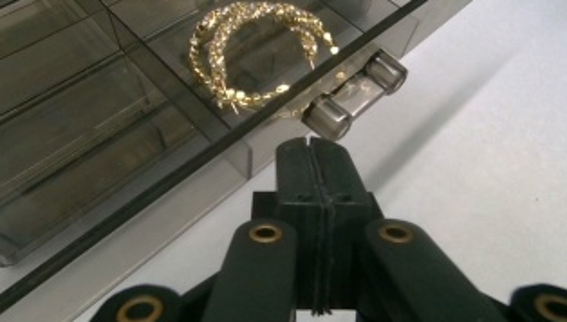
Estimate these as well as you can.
Estimate depth: point <454, 268>. Give it in mm. Tell me briefly.
Answer:
Approximately 64mm.
distance camera point <150, 301>
Give it in mm. Tell me briefly.
Answer:
61mm, roughly.
Roughly how far is point <221, 176> from point <383, 76> in the actual scene, in mm? Tell me briefly.
Answer:
About 56mm.
camera to point <329, 290> distance pls
Give it in mm. Tell me briefly.
Answer:
82mm or so.
Distance of point <367, 317> from camera < 100mm? Return a boolean.
Answer:
true
Give the depth of point <221, 176> relative to the camera. Give it in mm. Tell me briefly.
Answer:
Looks like 92mm.
Is point <399, 230> farther from the camera than point <383, 76>, or is it the other way around? Tell me briefly.
Answer:
Point <383, 76> lies farther out.
